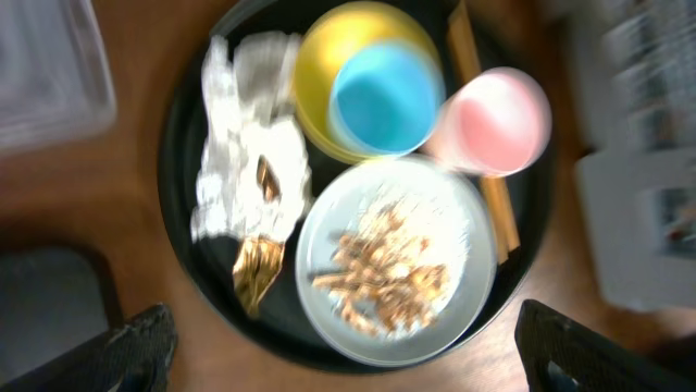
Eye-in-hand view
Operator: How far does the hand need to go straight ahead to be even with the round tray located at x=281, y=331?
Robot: 6 inches
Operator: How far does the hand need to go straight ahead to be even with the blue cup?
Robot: 9 inches
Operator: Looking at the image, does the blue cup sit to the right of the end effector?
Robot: yes
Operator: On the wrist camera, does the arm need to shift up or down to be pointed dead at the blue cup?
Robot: up
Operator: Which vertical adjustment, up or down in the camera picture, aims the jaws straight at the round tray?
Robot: down
